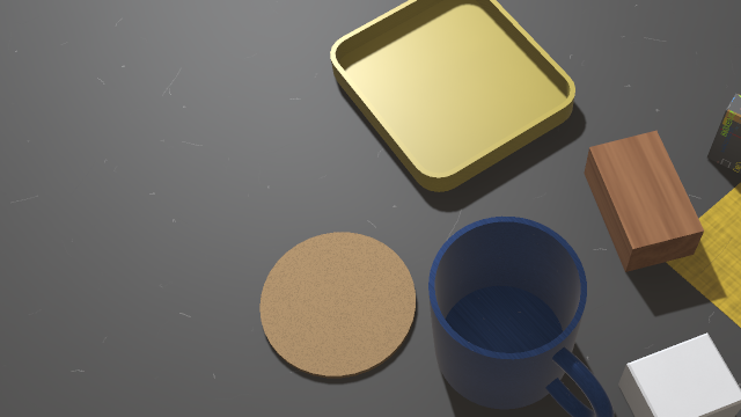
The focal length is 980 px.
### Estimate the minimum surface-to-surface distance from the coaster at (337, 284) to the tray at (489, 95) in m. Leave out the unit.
0.051

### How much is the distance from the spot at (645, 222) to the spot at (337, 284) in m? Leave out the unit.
0.193

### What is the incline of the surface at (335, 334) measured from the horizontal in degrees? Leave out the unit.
0

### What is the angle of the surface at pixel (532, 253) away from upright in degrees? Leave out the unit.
0

